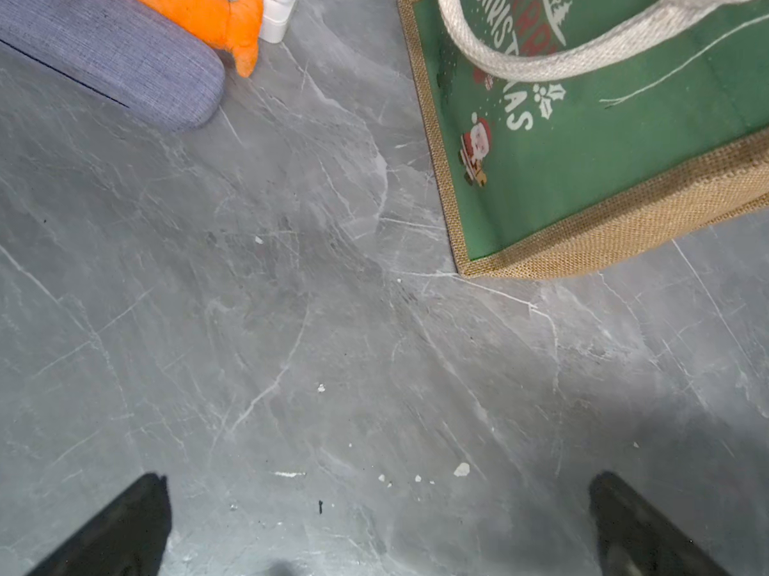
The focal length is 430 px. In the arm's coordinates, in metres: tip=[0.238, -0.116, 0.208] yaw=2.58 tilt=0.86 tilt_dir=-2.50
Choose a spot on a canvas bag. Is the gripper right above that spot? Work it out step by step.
Canvas bag: pixel (658, 96)
Where the gripper would land: (265, 433)
Gap right in the picture ~ 0.137 m
Gap up in the picture ~ 0.141 m
Picture right, in the arm's axes = (cos(yaw), sin(yaw)) = (cos(2.58), sin(2.58)) = (-0.846, 0.533)
Picture up, in the arm's axes = (-sin(yaw), cos(yaw)) = (-0.533, -0.846)
Move = gap right * picture right + gap up * picture up = 0.137 * (-0.846, 0.533) + 0.141 * (-0.533, -0.846) = (-0.191, -0.046) m
Goal = tip + move = (0.238, -0.116) + (-0.191, -0.046) = (0.047, -0.162) m
Distance to move = sqrt((-0.191)**2 + (-0.046)**2) = 0.196 m
Lined up (within 0.02 m)? 0.196 >= 0.02, so no
